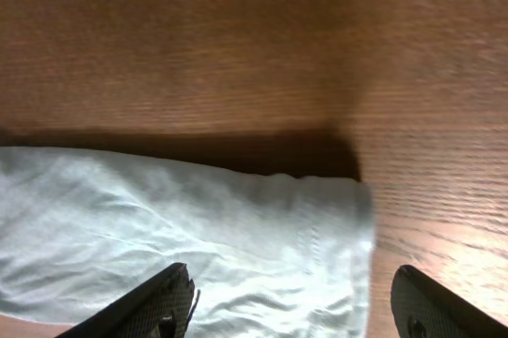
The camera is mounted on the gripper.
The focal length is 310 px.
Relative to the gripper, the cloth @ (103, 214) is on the left.
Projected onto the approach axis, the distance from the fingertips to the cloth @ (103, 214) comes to 63 mm.
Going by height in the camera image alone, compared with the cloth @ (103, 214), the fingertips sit lower.
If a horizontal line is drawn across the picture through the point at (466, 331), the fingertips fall above it.
